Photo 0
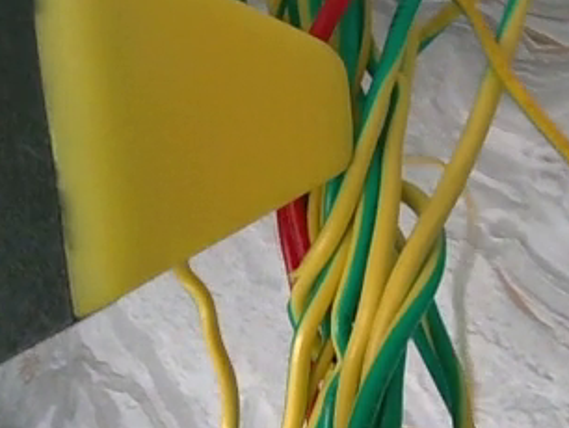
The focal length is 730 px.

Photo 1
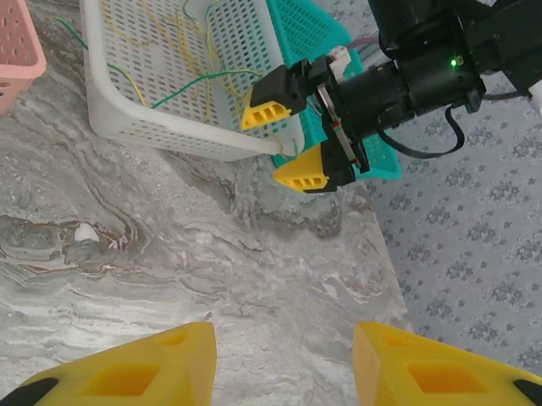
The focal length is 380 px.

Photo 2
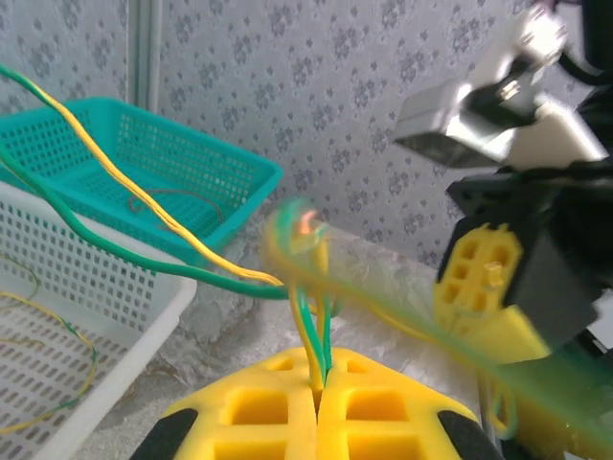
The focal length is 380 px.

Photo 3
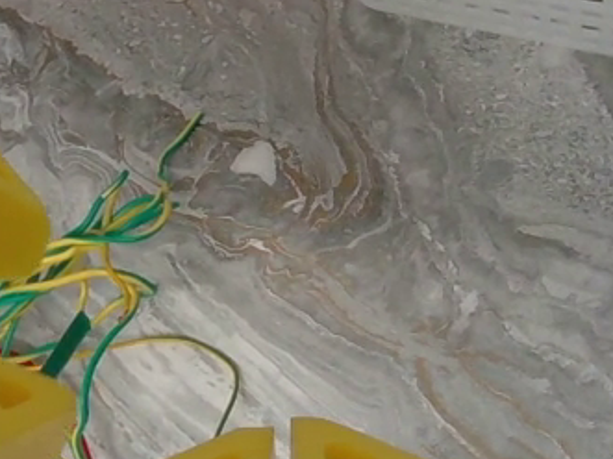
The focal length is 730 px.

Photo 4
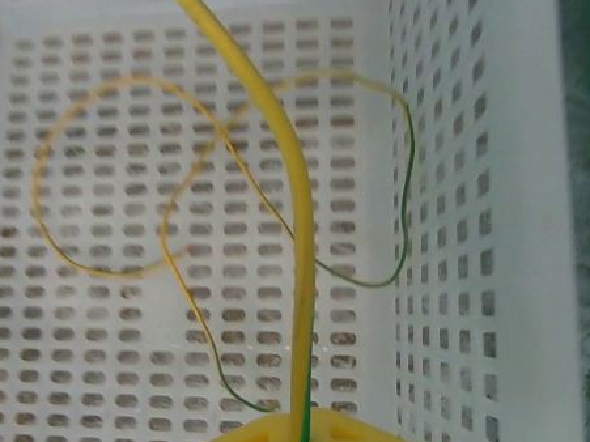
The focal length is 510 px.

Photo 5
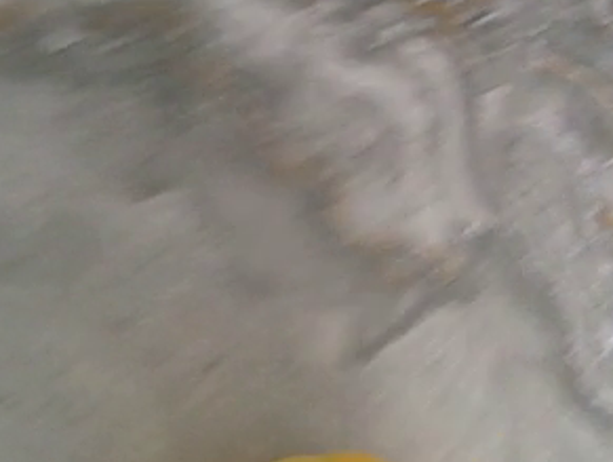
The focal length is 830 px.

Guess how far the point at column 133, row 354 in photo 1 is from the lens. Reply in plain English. Around 7.4 centimeters.
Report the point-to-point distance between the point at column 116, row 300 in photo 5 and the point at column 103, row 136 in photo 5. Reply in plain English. It's about 1.7 centimeters.
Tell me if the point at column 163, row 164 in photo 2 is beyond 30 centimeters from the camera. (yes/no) Yes
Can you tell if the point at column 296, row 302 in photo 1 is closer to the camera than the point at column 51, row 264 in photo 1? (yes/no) No
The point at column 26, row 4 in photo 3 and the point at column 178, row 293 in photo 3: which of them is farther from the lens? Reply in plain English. The point at column 26, row 4 in photo 3 lies farther out.
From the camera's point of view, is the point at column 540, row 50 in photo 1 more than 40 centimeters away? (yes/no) No
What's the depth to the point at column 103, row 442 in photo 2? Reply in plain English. Close to 31.8 centimeters.
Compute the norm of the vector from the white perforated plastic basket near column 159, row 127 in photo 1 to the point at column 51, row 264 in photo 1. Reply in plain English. Around 15.0 centimeters.
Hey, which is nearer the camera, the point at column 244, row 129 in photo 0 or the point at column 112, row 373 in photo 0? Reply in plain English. the point at column 244, row 129 in photo 0
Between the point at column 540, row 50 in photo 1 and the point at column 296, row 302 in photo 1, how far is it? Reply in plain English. Somewhere around 38.5 centimeters.
